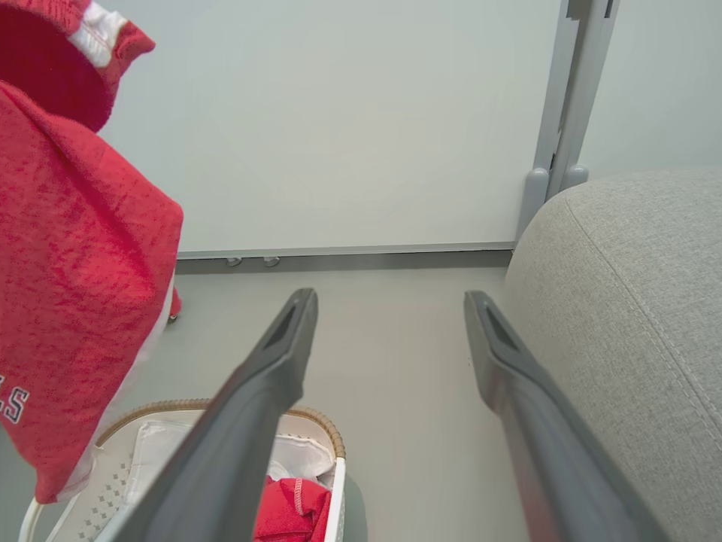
[INFO] depth reading for the basket located at (317, 421): 41.5 cm
[INFO] est. distance the jersey located at (25, 248) to the seat located at (693, 339): 39.6 cm
[INFO] direct distance the surface at (56, 291)–the basket located at (317, 421): 28.7 cm
[INFO] nearer to lens (the surface at (253, 147) / the jersey located at (25, 248)): The jersey located at (25, 248)
[INFO] the surface at (715, 141) ↔ the surface at (474, 479) distance: 69.1 cm
